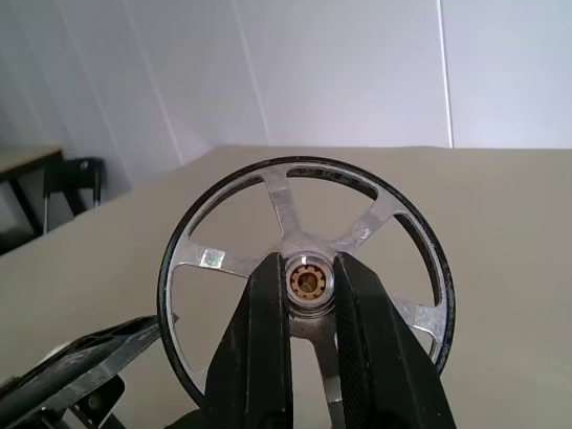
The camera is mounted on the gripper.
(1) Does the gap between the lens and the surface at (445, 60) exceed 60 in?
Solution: no
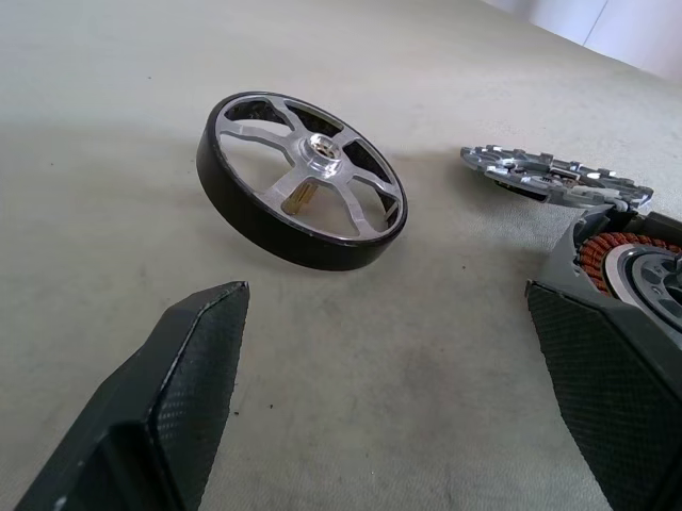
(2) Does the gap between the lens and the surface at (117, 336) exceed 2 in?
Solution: yes
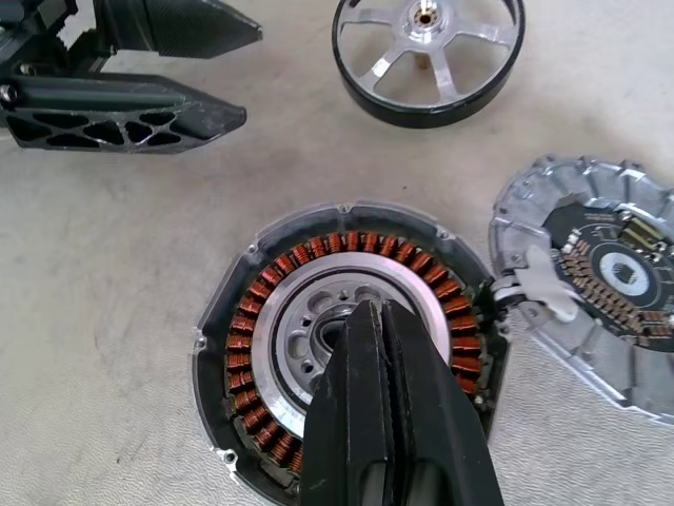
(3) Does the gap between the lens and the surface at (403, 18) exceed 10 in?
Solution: no
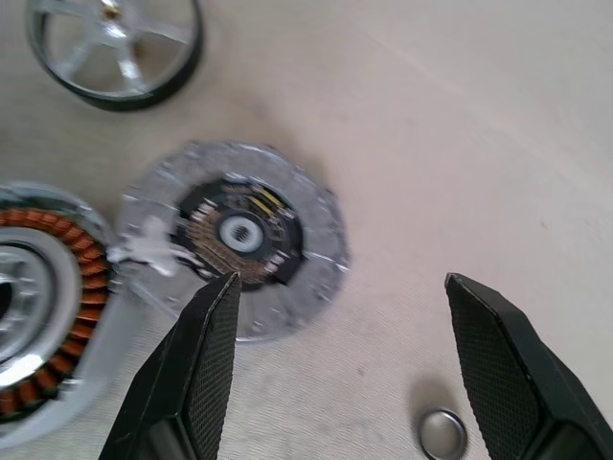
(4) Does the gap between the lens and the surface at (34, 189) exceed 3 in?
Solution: yes
